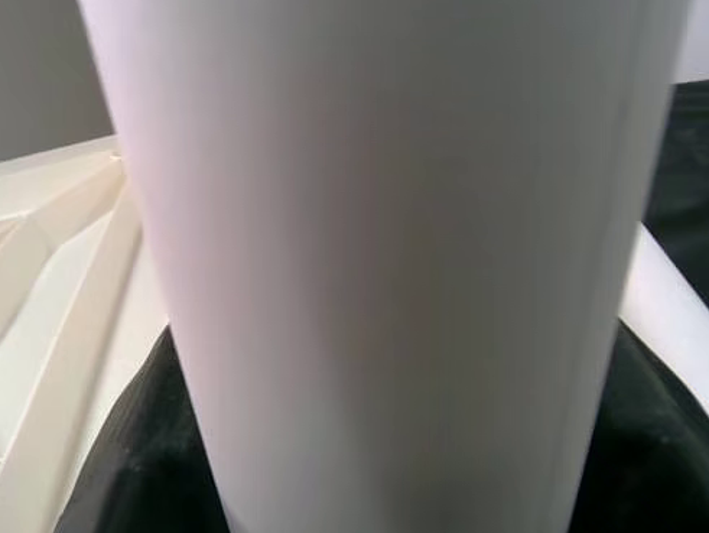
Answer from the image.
**The spot at (179, 452) to the spot at (699, 84), how far, in metres?**
0.595

**I'd like to know which is nearer the camera: the spot at (276, 276) or the spot at (699, 84).**
spot at (276, 276)

**Compute the depth of the spot at (266, 272) in camera coordinates. Measure in metres.**
0.048

**Please report the distance between the lens and the spot at (484, 213). Measure in metres.**
0.047

**What's the length of the vector from the spot at (490, 247) to the spot at (269, 317), in metres?**
0.020

**Estimate, in the real 3D scene, the distance from the spot at (484, 213) to the spot at (276, 276). Measure in metres.**
0.018

